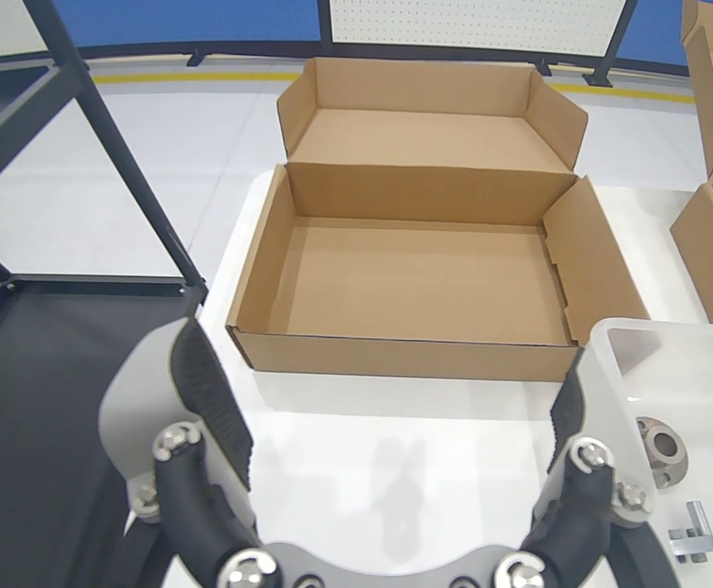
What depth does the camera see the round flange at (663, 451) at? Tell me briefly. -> Approximately 262 millimetres.
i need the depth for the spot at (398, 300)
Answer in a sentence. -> The spot at (398, 300) sits about 366 millimetres away.
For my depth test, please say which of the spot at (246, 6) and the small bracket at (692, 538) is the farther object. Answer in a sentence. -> The spot at (246, 6) lies farther out.
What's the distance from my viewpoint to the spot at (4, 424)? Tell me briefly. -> 446 millimetres from the camera.
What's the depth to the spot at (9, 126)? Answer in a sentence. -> The camera is 302 millimetres from the spot at (9, 126).
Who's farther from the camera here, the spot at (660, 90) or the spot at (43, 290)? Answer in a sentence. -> It's the spot at (660, 90).
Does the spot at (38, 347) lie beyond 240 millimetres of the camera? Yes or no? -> yes
